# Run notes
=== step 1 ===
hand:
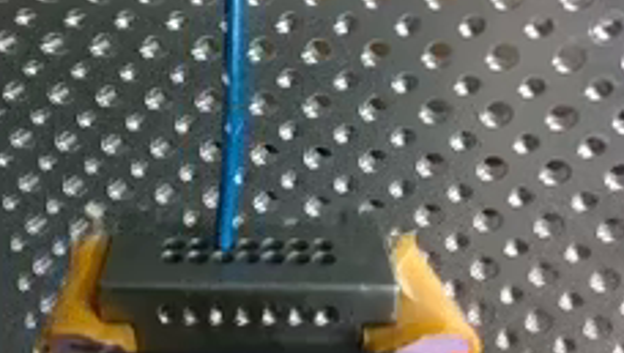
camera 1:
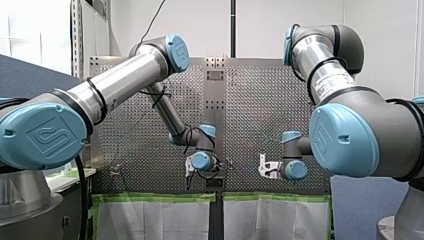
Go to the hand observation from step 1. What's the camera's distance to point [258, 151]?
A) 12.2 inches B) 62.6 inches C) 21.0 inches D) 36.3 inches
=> A)
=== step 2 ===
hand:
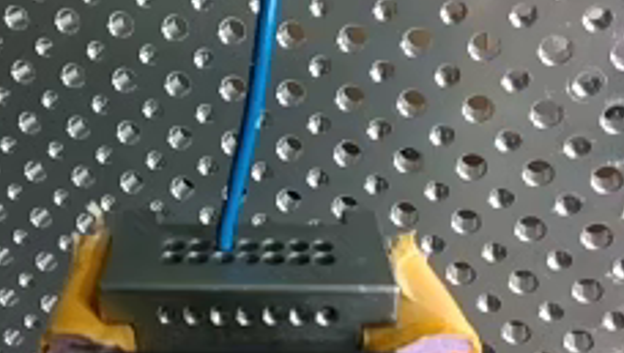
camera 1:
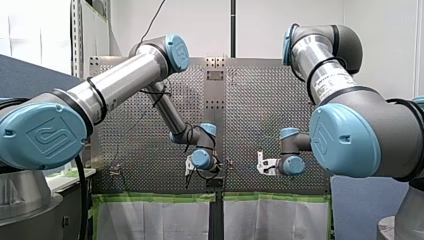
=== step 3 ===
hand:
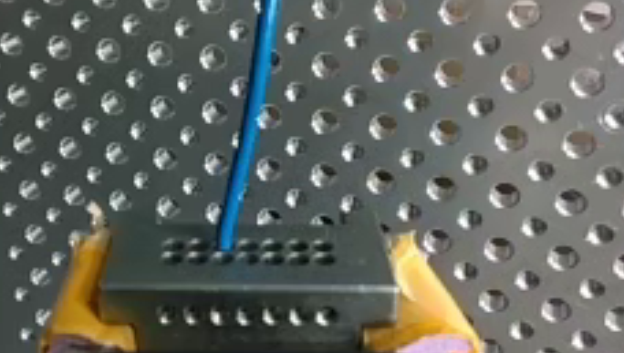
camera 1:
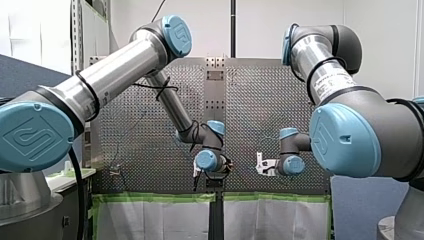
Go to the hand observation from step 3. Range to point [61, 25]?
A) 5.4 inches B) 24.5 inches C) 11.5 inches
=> C)
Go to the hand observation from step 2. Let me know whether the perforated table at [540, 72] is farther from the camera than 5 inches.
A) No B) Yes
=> B)
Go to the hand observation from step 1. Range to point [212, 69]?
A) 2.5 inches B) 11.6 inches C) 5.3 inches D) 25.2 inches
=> B)
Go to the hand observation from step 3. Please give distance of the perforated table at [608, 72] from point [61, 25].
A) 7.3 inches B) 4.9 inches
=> A)
